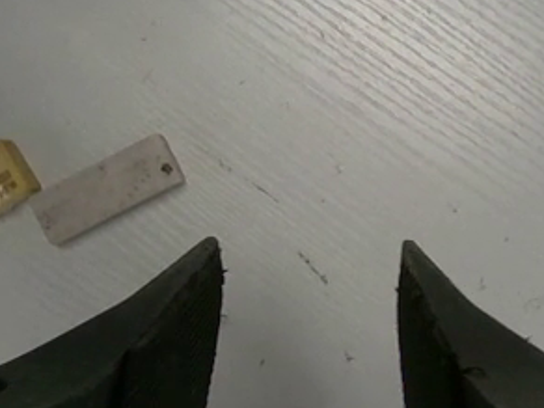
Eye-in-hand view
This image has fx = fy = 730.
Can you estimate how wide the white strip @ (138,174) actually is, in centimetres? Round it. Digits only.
2
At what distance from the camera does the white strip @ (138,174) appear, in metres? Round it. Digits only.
0.27
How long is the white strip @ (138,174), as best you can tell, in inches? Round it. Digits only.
2
